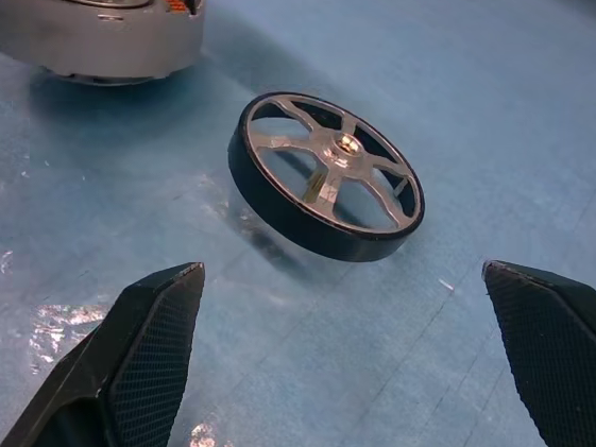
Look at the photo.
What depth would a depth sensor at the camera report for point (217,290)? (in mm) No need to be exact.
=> 159
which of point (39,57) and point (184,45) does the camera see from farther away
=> point (184,45)
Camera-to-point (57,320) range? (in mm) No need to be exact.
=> 141
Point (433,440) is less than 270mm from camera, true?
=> yes
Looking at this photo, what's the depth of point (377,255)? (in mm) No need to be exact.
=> 161
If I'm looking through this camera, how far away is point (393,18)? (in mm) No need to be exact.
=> 334
